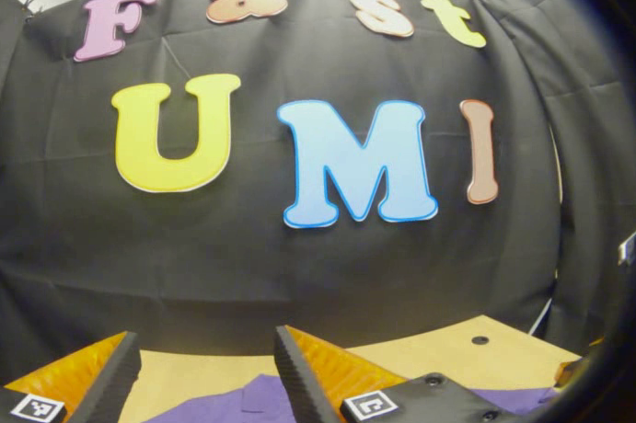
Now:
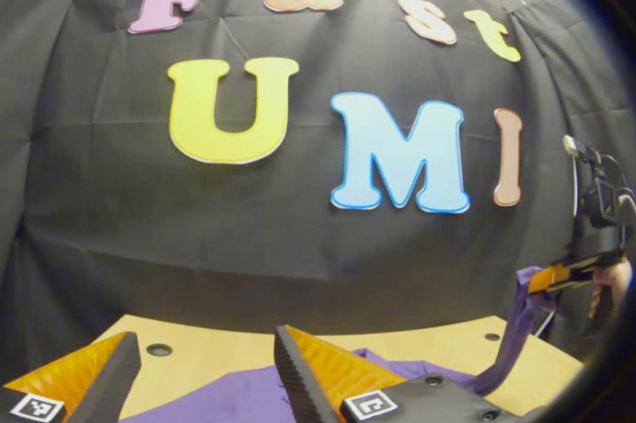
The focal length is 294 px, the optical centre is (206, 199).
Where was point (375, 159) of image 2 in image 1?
[328, 172]
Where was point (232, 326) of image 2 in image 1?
[199, 351]
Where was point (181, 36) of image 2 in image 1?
[125, 59]
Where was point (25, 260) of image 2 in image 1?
[0, 295]
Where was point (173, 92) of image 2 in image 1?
[117, 121]
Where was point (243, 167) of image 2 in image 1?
[191, 194]
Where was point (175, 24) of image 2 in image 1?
[118, 48]
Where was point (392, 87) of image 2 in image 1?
[344, 91]
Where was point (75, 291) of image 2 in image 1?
[48, 323]
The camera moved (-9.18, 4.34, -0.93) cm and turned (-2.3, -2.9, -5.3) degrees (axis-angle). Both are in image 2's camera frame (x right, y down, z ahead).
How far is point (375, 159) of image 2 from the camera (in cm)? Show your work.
Match in image 1: (328, 172)
Lens distortion: too large to triangulate
Estimated depth: about 64.3 cm
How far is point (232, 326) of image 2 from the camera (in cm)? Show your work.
Match in image 1: (199, 351)
Lens distortion: too large to triangulate
Estimated depth: about 70.5 cm
